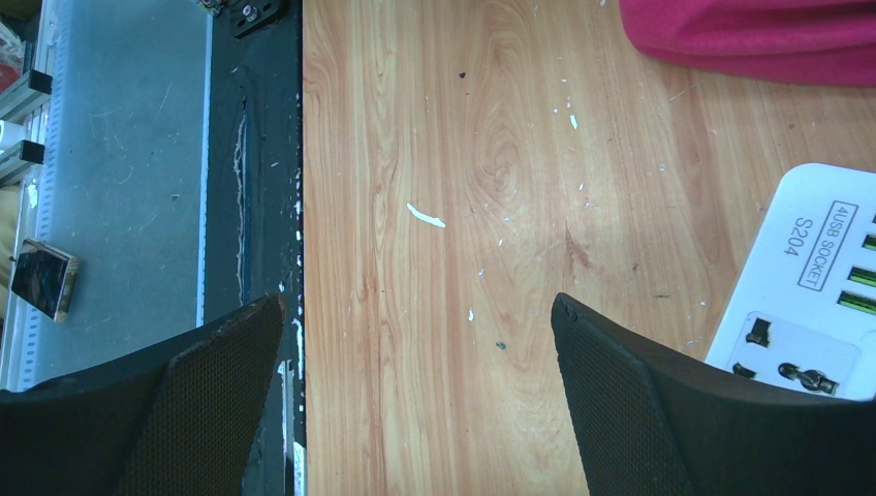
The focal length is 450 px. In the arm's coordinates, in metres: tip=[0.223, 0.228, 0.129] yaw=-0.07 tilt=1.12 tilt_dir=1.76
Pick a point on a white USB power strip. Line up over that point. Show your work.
White USB power strip: at (794, 338)
Spot straight below the gripper: (520, 315)
Gap right in the picture ≈ 0.116 m
Gap up in the picture ≈ -0.011 m
Picture right, in the arm's axes = (cos(yaw), sin(yaw)) = (cos(-0.07), sin(-0.07)) = (0.998, -0.070)
Picture up, in the arm's axes = (-sin(yaw), cos(yaw)) = (0.070, 0.998)
Move = gap right * picture right + gap up * picture up = 0.116 * (0.998, -0.070) + (-0.011) * (0.070, 0.998) = (0.115, -0.019) m
Goal = tip + move = (0.223, 0.228) + (0.115, -0.019) = (0.338, 0.209) m
Length of the move = sqrt(0.115^2 + (-0.019)^2) = 0.117 m
Lined up to begin with (within 0.02 m)? 0.117 >= 0.02, so no
